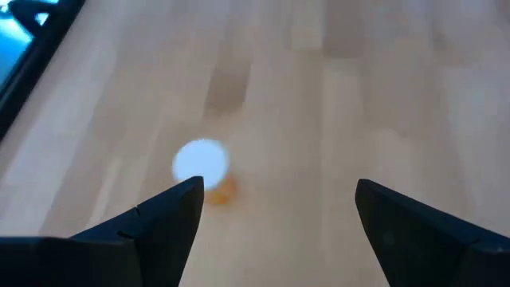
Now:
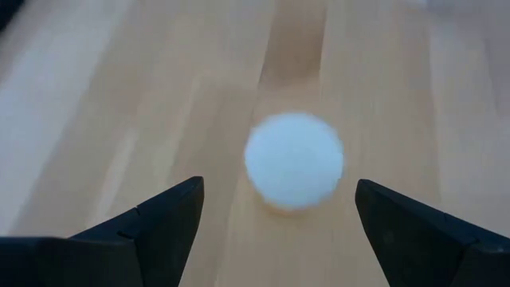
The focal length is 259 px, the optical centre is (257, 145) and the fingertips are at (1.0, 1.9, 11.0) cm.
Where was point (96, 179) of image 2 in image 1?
[91, 197]
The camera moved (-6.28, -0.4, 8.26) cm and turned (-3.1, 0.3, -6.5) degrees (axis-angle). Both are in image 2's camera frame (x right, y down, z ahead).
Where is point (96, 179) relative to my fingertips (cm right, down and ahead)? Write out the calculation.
In image 1: (91, 197)
Lens distortion: small, but the shift is too small to rely on once the turn is undone
Estimated depth: about 18.8 cm
Right of the camera = (x - centre x) * depth / focal length = (96 - 257) * 18.8 / 259 = -11.7 cm
Down from the camera = (y - centre y) * depth / focal length = (179 - 145) * 18.8 / 259 = 2.5 cm
From the fingertips = (right, down, depth) - fingertips = (-11.7, 2.5, 18.8) - (1.0, 1.9, 11.0) = (-12.7, 0.6, 7.8) cm
If I closed now, would that point be between the fingertips? no
